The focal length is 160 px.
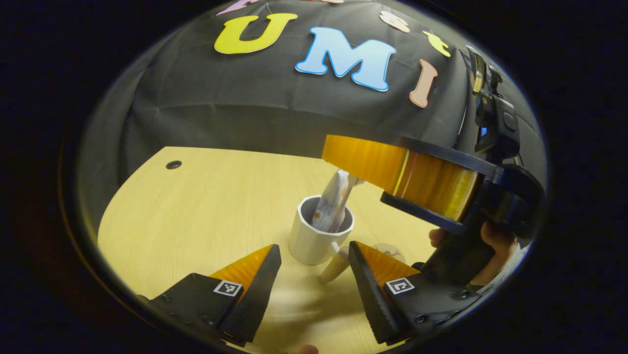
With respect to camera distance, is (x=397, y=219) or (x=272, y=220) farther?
(x=397, y=219)

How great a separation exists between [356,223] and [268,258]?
0.926 feet

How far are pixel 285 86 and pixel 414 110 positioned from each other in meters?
0.582

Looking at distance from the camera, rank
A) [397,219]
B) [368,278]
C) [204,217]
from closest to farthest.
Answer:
1. [368,278]
2. [204,217]
3. [397,219]

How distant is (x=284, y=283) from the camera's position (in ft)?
0.630

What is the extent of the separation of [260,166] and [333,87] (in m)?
0.417

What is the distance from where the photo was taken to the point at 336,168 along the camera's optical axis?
1.962 ft

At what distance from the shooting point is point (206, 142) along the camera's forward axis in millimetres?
533

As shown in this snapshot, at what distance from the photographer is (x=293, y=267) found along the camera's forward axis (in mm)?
225

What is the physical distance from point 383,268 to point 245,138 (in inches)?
24.71

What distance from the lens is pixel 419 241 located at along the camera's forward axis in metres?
0.335

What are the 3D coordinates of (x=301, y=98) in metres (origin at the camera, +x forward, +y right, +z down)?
(0.494, -0.045, -0.346)

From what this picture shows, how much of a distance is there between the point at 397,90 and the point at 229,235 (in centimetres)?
79.7

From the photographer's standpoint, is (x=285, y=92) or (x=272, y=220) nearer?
(x=272, y=220)

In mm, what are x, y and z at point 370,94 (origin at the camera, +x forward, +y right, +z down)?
(505, 221, -394)

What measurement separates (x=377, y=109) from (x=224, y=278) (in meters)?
0.707

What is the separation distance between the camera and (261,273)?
0.292ft

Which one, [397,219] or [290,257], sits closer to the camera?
[290,257]

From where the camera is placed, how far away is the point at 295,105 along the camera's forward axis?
509 millimetres

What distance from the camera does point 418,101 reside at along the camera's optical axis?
0.529 meters

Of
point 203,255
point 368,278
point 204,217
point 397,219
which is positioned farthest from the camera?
point 397,219

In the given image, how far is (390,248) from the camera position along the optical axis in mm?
302

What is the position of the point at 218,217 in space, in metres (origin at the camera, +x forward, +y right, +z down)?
(0.265, -0.191, 0.078)
